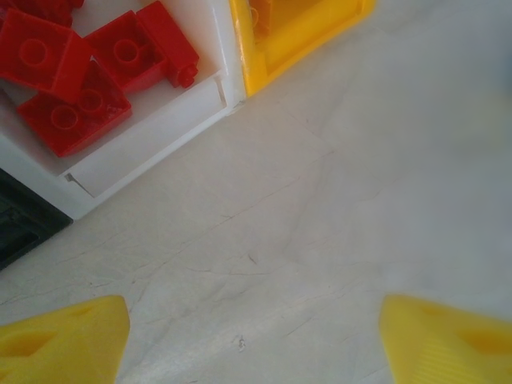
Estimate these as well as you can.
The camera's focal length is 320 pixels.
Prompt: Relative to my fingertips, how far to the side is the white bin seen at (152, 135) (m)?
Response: 0.053 metres left

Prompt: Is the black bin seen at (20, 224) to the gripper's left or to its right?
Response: Left

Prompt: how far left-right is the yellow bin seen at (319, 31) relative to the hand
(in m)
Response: 0.044 metres right

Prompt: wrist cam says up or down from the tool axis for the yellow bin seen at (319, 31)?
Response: Up

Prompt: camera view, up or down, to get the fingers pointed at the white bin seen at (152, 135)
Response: Up

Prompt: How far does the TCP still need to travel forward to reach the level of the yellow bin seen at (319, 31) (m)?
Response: 0.160 metres

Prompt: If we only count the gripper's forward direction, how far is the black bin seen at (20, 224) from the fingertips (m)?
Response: 0.059 metres

